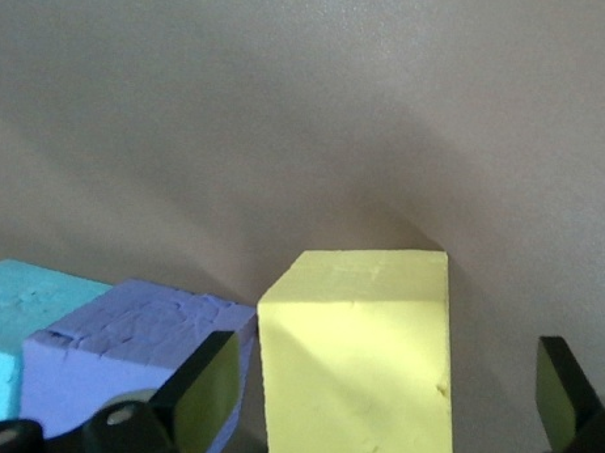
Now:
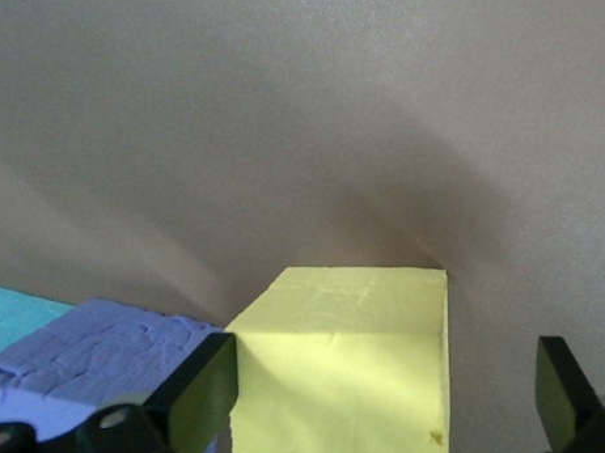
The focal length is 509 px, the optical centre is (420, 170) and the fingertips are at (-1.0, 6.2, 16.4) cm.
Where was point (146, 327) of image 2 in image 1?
[179, 304]
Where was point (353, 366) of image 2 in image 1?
[371, 330]
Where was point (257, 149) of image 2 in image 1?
[278, 145]
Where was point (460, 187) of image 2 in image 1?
[459, 179]
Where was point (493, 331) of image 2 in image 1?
[489, 308]
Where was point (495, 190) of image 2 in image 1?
[490, 181]
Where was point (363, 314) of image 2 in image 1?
[377, 287]
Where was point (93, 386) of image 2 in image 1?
[139, 350]
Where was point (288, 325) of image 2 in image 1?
[313, 296]
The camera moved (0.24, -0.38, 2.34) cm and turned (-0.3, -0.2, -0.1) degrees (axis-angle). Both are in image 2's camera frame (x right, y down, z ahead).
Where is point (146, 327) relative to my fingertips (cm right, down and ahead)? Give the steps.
In image 1: (179, 304)
Lens distortion: small
With the camera's turn undone = (179, 304) rotated by (0.3, 0.2, 0.1) degrees = (181, 301)
Parallax in x = 181 − 146 = 35 px
Pixels from centre = 181 − 420 = -239 px
Depth = (focal length × move right − pixels from centre × move ahead) / parallax = (509 × 0.24 − (-239) × 2.34) / 35 = (122.16 − (-559.26)) / 35 = 681.42 / 35 = 19.5 cm
Right of the camera = (x − centre x) × depth / focal length = (146 − 420) × 19.5 / 509 = -10.5 cm
Down from the camera = (y − centre y) × depth / focal length = (327 − 170) × 19.5 / 509 = 6.0 cm
From the fingertips = (right, down, depth) − fingertips = (-10.5, 6.0, 19.5) − (-1.0, 6.2, 16.4) = (-9.5, -0.2, 3.1) cm
Between the fingers? no
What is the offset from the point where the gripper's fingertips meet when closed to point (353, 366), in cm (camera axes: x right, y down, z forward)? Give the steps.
In image 1: (371, 330)
Lens distortion: small
With the camera's turn undone = (371, 330) rotated by (0.3, 0.2, 0.1) degrees = (373, 327)
Parallax in y = 327 − 366 = -39 px
Pixels from centre = 327 − 170 = 157 px
Depth = (focal length × move down − pixels from centre × move ahead) / parallax = (509 × (-0.38) − 157 × 2.34) / (-39) = (-193.42 − 367.38) / (-39) = -560.8 / (-39) = 14.4 cm
Right of the camera = (x − centre x) × depth / focal length = (353 − 420) × 14.4 / 509 = -1.9 cm
Down from the camera = (y − centre y) × depth / focal length = (366 − 170) × 14.4 / 509 = 5.5 cm
From the fingertips = (right, down, depth) − fingertips = (-1.9, 5.5, 14.4) − (-1.0, 6.2, 16.4) = (-0.9, -0.7, -2.0) cm
Between the fingers? yes
